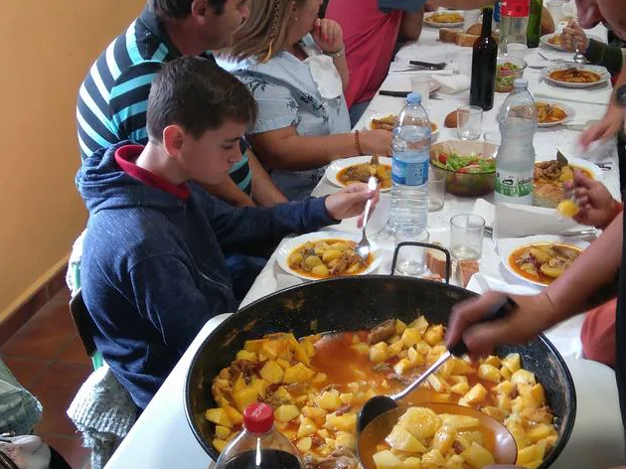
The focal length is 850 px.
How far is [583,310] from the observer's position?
1.27 meters

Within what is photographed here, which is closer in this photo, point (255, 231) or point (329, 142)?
point (255, 231)

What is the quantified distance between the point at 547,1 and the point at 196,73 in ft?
10.0

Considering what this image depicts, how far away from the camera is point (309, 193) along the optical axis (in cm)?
282

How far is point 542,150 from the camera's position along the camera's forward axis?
243cm

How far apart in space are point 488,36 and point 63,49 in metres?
1.63

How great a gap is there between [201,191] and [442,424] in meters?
1.23

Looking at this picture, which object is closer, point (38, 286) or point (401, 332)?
point (401, 332)

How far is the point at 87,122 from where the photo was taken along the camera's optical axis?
91.0 inches

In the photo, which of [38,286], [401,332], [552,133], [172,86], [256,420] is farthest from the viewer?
[38,286]

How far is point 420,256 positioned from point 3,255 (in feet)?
5.92

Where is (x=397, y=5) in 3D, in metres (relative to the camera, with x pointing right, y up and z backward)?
(0.35, 0.95, -3.46)

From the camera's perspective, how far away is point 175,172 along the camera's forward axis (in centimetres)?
181

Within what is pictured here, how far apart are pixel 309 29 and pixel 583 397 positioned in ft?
5.85

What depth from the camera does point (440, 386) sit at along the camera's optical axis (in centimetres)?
137

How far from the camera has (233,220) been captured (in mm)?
2160

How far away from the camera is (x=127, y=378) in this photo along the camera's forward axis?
177 centimetres

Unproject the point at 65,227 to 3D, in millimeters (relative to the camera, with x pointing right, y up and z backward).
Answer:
(-987, 31, -3388)

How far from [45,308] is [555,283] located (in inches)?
93.8

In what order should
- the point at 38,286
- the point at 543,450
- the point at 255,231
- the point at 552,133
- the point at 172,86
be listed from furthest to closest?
the point at 38,286
the point at 552,133
the point at 255,231
the point at 172,86
the point at 543,450

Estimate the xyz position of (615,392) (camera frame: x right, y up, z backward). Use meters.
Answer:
(0.48, -0.25, -1.33)

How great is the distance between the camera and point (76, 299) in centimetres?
177

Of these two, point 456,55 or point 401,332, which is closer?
point 401,332
